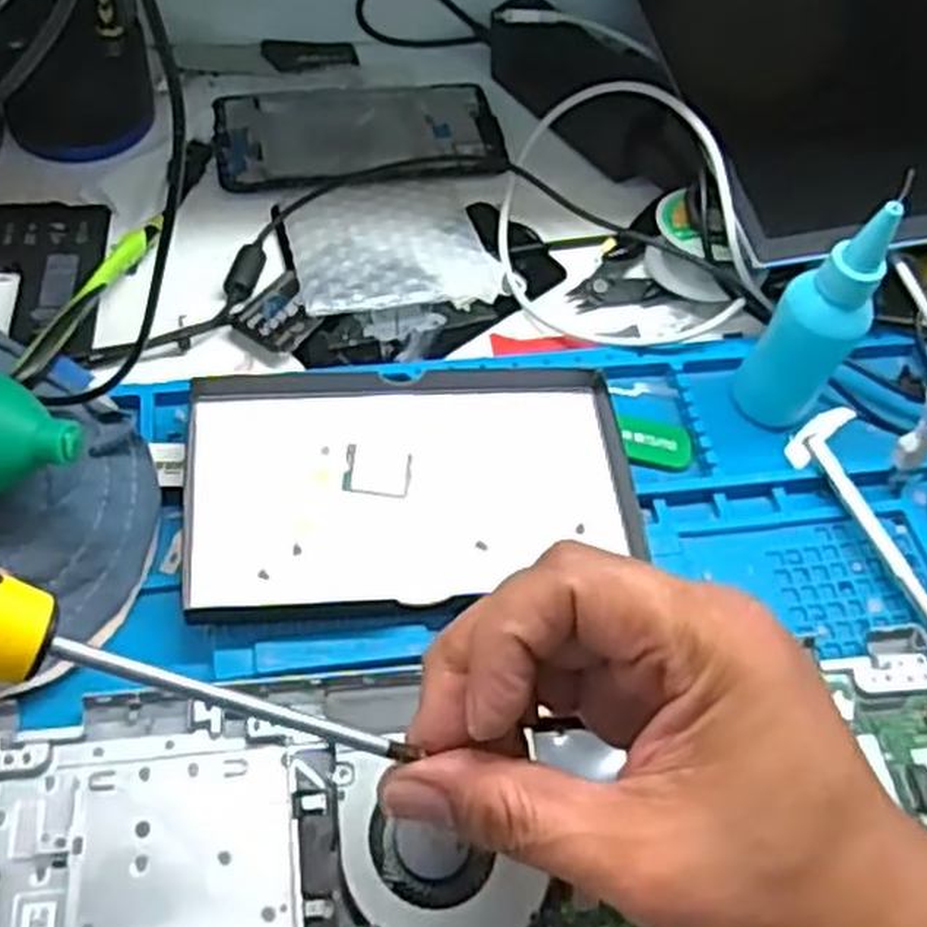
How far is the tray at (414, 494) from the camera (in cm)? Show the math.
Opposite edges: (182, 500), (632, 480)
Physical size ≈ 18.4 cm
Size in the image = √((632 − 182)² + (500 − 480)²) = 450 px
Focal length ≈ 1010 px
Distance = focal length × physical size ÷ size in the image = 1010 × 18.4 ÷ 450 = 41.3 cm
